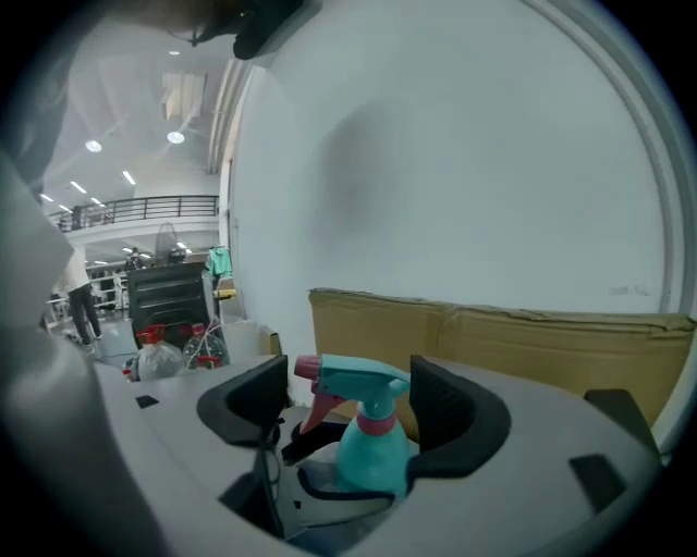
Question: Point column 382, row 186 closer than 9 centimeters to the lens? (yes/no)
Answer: no

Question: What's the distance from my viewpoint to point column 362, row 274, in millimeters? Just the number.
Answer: 277

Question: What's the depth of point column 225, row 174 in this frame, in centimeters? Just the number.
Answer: 382.1

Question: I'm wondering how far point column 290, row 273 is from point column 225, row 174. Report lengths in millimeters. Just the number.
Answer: 5743

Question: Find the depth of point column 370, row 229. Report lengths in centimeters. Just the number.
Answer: 25.4

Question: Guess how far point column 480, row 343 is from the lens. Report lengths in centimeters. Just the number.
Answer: 13.9

